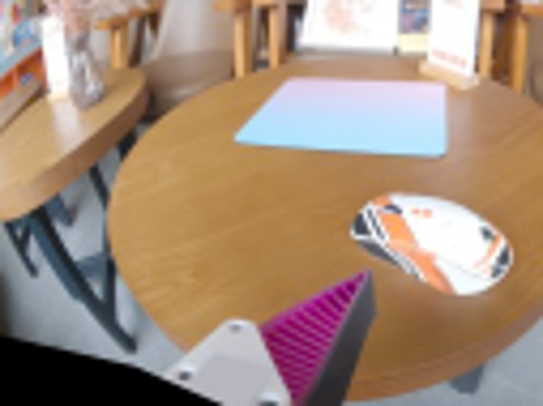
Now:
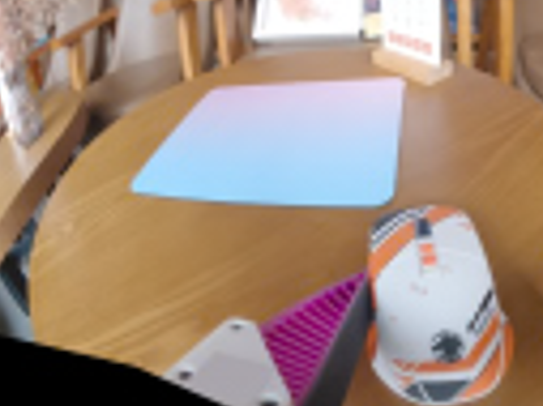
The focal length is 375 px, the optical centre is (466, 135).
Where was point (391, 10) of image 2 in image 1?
[437, 33]
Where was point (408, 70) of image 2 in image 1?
[447, 78]
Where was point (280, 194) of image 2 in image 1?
[366, 147]
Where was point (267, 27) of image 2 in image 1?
[313, 36]
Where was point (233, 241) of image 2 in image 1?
[335, 172]
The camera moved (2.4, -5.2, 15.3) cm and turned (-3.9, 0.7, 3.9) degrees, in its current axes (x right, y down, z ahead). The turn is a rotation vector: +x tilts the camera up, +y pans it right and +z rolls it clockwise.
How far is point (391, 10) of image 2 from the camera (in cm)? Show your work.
Match in image 1: (437, 33)
Lens distortion: too large to triangulate
Depth ≈ 43.6 cm
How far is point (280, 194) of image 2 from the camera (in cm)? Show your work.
Match in image 1: (366, 147)
Lens distortion: too large to triangulate
Depth ≈ 25.7 cm
